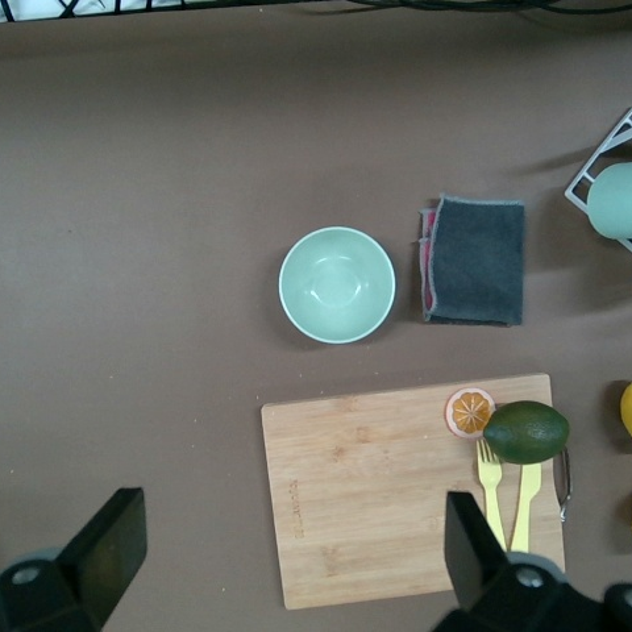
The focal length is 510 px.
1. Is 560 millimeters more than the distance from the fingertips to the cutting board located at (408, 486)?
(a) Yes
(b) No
a
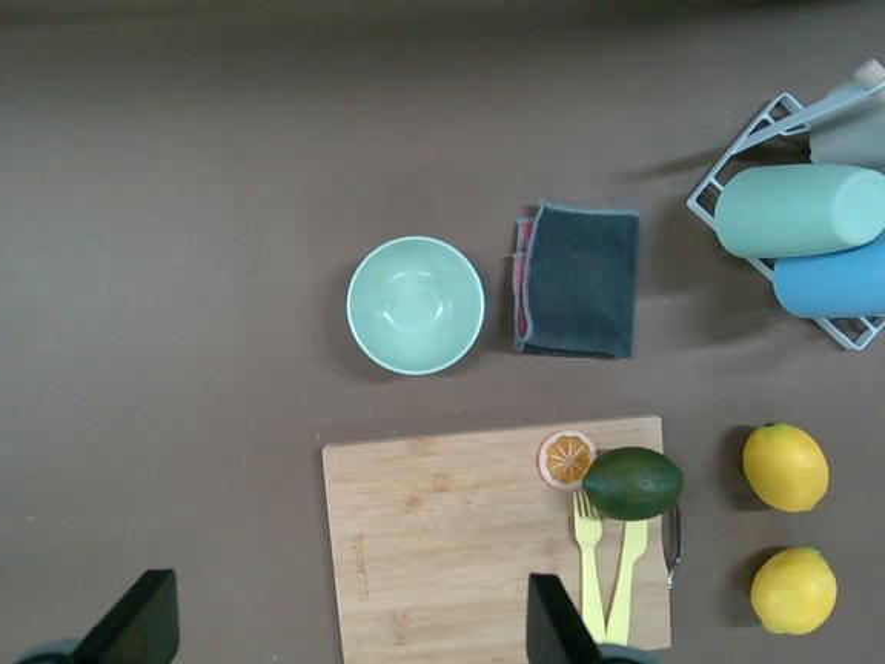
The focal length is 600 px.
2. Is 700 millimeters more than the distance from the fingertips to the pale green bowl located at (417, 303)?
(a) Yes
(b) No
a
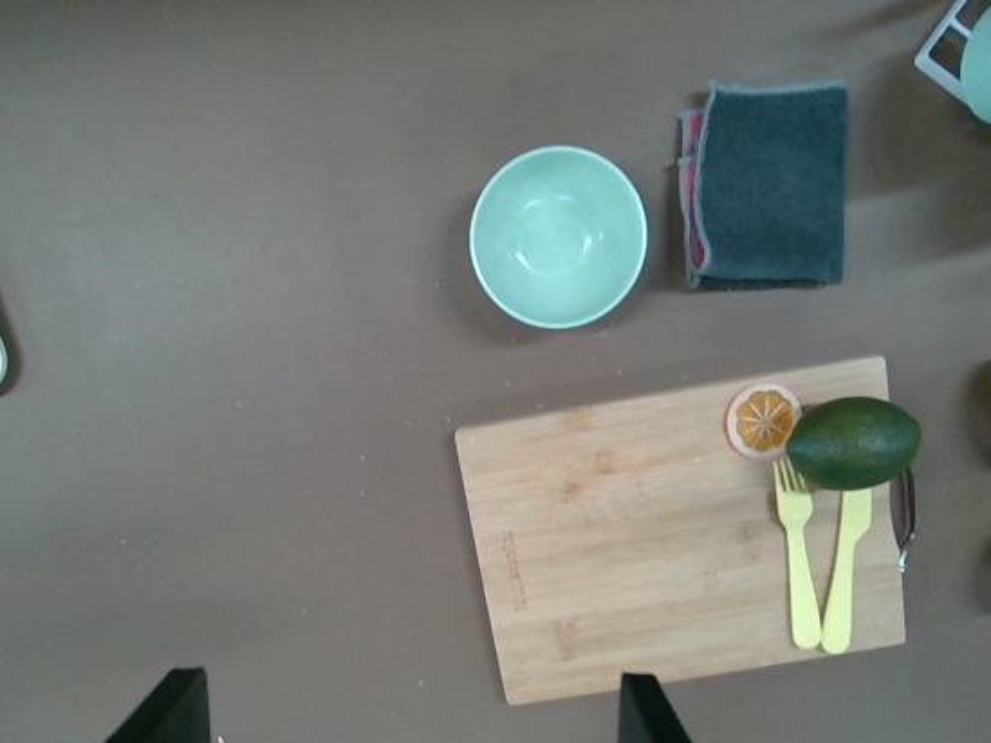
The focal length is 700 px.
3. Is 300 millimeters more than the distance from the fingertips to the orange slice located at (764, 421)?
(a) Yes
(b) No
b
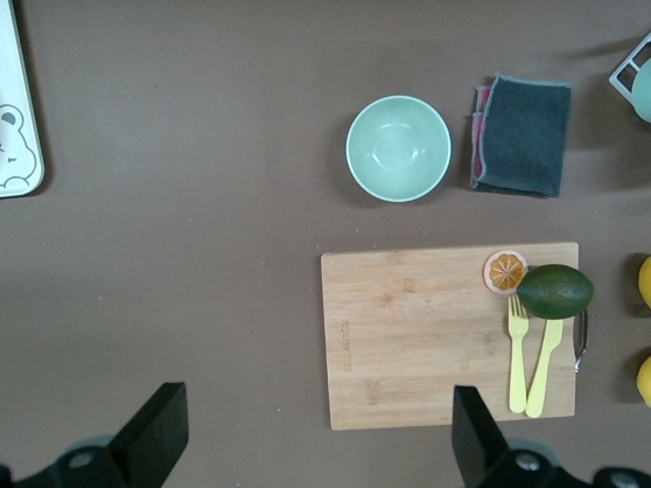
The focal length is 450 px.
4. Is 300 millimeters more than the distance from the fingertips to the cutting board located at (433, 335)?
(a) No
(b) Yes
a
